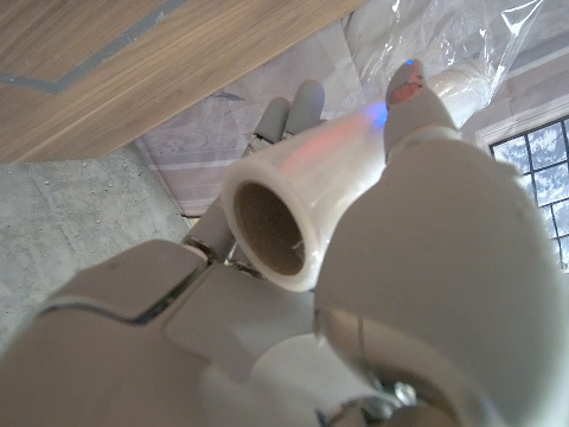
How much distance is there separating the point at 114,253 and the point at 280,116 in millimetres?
594

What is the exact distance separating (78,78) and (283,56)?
0.329 meters

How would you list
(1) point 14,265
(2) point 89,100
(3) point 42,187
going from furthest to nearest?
(3) point 42,187 > (1) point 14,265 > (2) point 89,100

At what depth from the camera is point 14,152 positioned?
446mm

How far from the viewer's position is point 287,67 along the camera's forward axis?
521 mm

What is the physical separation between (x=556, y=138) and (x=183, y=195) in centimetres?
74.5

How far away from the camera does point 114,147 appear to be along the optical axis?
608 millimetres

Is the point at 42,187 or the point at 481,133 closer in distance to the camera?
the point at 481,133

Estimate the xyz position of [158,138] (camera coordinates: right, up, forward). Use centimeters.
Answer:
(-27.9, 15.4, 62.0)

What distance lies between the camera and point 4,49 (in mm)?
263

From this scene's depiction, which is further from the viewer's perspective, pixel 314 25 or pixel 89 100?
pixel 314 25

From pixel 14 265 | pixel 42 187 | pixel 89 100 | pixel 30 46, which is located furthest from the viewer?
pixel 42 187

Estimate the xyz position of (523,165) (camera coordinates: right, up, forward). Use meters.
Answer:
(0.431, 0.080, 0.445)

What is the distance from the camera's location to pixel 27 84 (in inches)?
12.53

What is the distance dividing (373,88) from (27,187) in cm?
63.8

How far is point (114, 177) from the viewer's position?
0.666m

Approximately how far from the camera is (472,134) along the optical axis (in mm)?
457

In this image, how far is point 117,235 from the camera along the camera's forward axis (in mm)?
621

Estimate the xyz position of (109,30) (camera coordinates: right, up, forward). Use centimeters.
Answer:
(-17.7, 17.3, 29.1)

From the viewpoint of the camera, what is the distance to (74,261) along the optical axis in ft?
1.712

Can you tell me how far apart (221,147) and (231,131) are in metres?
0.042

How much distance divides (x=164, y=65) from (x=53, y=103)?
144 mm

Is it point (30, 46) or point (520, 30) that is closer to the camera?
point (30, 46)
